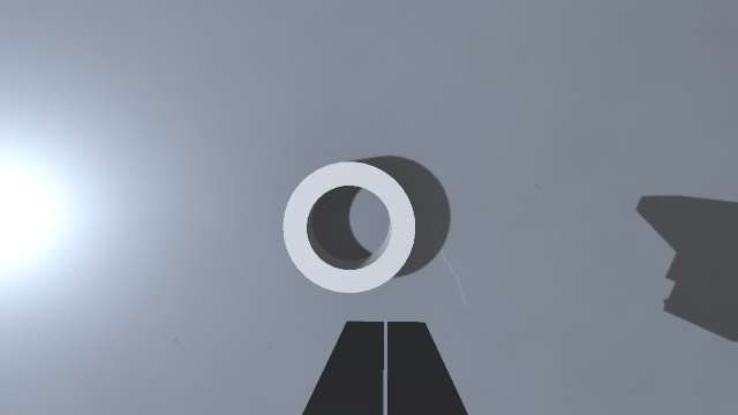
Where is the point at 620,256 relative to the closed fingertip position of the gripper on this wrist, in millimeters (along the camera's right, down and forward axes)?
(101, -2, 126)

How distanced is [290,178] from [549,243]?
0.361 feet

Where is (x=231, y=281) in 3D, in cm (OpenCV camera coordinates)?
(-5.7, 3.1, 22.6)

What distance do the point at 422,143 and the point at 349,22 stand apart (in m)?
0.056

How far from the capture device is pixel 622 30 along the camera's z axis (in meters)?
0.218

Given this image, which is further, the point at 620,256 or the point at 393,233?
the point at 620,256

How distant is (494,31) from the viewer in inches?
8.55

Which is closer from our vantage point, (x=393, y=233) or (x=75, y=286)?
(x=393, y=233)

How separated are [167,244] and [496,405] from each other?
153 millimetres

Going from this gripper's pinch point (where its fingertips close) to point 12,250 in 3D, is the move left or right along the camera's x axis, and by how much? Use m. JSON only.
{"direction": "left", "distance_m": 0.149}

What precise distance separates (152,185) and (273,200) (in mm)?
49

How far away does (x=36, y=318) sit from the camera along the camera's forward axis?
8.92 inches

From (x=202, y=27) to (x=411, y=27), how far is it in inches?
3.26

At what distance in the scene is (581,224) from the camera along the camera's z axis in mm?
224

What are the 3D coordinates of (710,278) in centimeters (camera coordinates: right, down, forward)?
(14.2, 2.9, 22.7)

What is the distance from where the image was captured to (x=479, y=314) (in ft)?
0.746

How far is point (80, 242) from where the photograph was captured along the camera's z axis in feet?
0.734

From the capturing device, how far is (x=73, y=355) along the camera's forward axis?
0.228m

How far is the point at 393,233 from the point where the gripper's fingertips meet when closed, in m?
0.106

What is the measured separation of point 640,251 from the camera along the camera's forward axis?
0.226 meters

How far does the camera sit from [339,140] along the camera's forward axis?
0.221 metres

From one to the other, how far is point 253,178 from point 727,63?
19.6 centimetres

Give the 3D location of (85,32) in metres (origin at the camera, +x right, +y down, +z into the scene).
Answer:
(-0.112, -0.069, 0.216)
